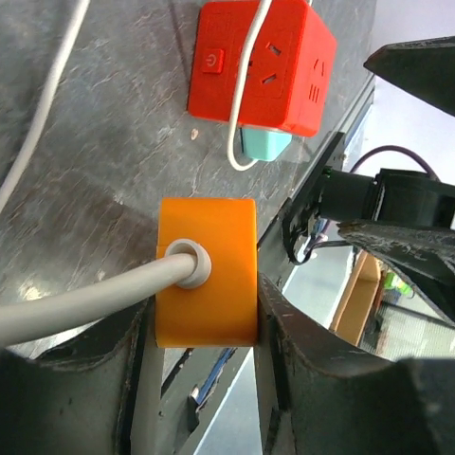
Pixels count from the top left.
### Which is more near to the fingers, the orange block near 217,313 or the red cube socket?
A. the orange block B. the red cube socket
A.

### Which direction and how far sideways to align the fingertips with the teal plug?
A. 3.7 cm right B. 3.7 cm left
A.

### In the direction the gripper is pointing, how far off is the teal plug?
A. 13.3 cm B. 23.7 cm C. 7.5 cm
A.

